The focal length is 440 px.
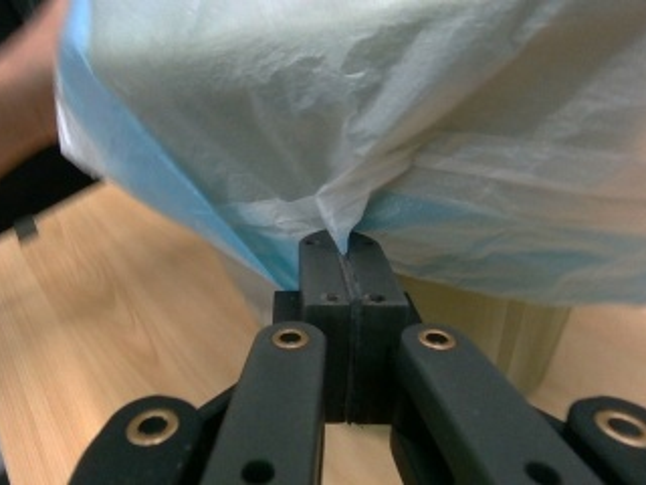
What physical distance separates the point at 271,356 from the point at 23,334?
1.156 feet

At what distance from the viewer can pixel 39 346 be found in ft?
1.035

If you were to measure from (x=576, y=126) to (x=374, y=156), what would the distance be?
5.7 cm

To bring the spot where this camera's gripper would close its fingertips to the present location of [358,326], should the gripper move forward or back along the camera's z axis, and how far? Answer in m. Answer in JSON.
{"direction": "back", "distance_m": 0.034}

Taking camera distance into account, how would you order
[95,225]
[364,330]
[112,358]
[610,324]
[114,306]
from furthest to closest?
[95,225] → [114,306] → [112,358] → [610,324] → [364,330]

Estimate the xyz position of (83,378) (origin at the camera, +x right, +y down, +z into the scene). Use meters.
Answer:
(-0.160, 0.091, 0.283)

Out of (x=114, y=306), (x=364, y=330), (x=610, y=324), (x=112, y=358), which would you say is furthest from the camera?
(x=114, y=306)

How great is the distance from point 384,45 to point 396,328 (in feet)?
0.186

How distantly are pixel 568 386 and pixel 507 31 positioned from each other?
19.6 cm

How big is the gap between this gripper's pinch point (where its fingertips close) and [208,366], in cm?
18.9

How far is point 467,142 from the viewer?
10.1 centimetres

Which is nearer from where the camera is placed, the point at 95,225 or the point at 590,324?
the point at 590,324

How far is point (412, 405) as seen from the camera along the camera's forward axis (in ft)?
0.229

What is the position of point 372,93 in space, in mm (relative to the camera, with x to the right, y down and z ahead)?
(10, -31, 94)

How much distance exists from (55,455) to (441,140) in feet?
0.894

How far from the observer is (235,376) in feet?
0.859

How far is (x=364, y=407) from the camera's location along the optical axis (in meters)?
0.081

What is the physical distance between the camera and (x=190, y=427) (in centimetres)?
5.5

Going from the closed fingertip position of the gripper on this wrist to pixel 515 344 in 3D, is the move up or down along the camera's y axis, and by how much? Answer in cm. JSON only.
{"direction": "down", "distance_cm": 3.7}

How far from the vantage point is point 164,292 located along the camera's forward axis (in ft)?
1.100

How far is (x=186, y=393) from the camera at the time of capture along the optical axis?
26.0 centimetres

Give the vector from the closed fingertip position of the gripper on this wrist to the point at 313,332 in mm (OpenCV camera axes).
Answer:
(-4, 8, -41)

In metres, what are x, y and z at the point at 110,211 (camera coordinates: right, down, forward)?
(-0.228, -0.034, 0.455)

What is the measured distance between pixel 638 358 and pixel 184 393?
0.803 feet

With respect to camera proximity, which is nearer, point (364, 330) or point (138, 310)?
point (364, 330)

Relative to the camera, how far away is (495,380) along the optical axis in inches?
2.45

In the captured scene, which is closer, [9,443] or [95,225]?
[9,443]
